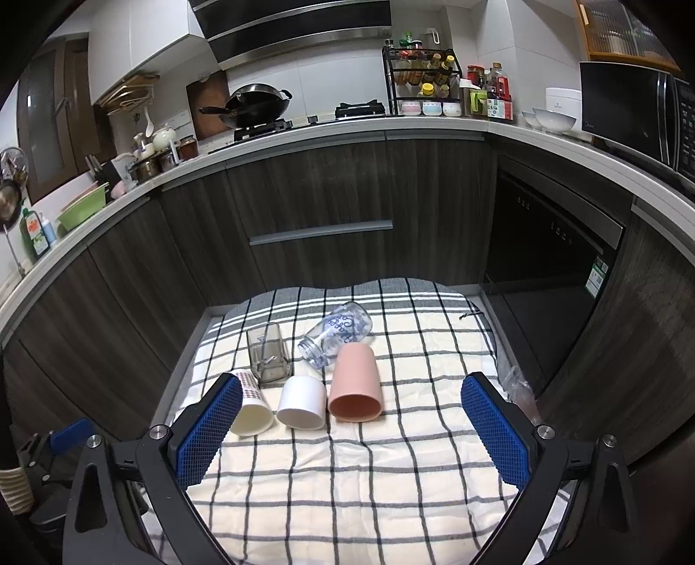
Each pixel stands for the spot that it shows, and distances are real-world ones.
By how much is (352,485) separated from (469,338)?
31.6 centimetres

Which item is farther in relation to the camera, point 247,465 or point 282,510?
point 247,465

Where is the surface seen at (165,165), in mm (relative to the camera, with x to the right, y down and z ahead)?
(-1072, -764, 1125)

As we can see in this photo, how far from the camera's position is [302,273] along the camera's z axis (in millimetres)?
1146

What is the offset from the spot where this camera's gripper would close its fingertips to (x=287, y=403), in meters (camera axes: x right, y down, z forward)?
(-0.086, 0.103, 0.200)

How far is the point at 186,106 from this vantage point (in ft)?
3.388

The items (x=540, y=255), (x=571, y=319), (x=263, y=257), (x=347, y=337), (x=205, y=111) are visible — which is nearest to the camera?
(x=347, y=337)

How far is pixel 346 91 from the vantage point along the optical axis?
3.550 ft

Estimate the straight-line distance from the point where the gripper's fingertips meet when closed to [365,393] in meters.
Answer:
0.212

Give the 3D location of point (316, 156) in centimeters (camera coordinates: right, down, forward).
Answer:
(-12.0, -49.0, 83.0)

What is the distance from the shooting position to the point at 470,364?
0.406 m

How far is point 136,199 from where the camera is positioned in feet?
2.463

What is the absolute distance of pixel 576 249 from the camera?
1.461ft

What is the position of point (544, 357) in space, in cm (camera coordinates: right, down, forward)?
(56.5, 17.2, 62.0)

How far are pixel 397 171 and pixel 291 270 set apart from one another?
60.3 cm

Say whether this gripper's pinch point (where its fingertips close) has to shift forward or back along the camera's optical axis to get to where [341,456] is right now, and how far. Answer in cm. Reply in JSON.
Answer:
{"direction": "forward", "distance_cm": 19.0}

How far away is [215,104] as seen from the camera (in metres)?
1.062

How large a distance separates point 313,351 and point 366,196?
2.274 ft

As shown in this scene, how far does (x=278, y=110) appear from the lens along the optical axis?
0.930 meters

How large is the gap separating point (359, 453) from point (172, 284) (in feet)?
3.619

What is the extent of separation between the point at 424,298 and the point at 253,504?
19.30 inches

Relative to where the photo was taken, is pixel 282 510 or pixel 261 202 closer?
pixel 282 510

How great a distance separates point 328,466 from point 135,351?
898 mm

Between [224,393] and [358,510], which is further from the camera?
[358,510]

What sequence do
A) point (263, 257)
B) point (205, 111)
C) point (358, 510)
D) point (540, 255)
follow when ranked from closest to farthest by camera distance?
1. point (358, 510)
2. point (540, 255)
3. point (205, 111)
4. point (263, 257)

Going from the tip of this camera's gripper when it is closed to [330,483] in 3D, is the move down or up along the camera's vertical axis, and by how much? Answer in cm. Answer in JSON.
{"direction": "down", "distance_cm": 20.7}

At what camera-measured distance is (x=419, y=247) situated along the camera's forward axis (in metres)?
1.054
